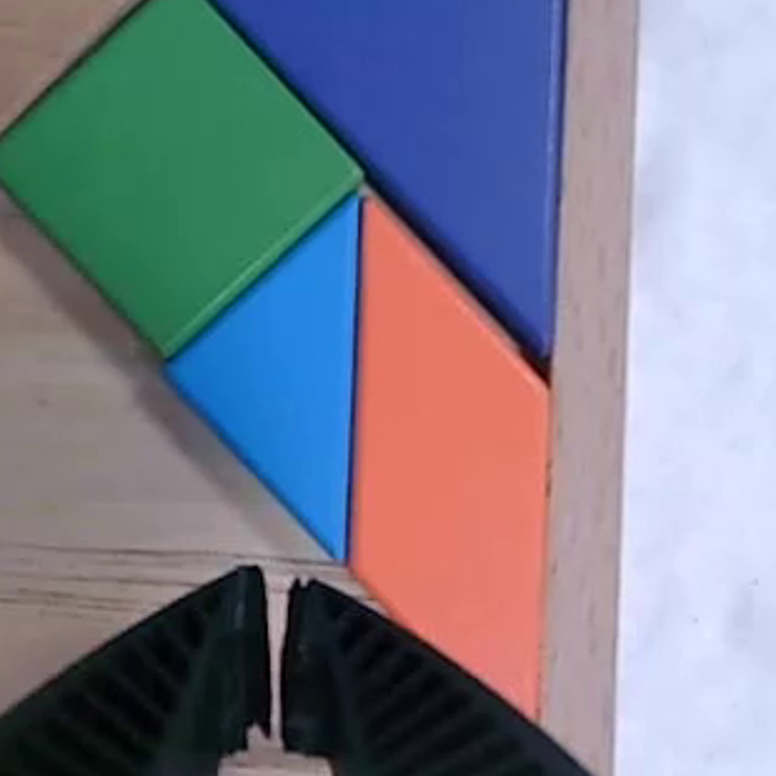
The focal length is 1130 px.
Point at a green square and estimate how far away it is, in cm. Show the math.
Position in the image: (176, 148)
Edge pixels: (80, 66), (268, 267)
Span in pixels = sqrt((268 - 80)^2 + (267 - 66)^2) = 275 px
Actual span: about 3.4 cm
Distance = focal length * actual span / span in pixels = 1130 * 3.4 / 275 = 14.0 cm
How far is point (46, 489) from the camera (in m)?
0.150
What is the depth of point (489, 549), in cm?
14.3
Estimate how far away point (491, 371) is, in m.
0.142
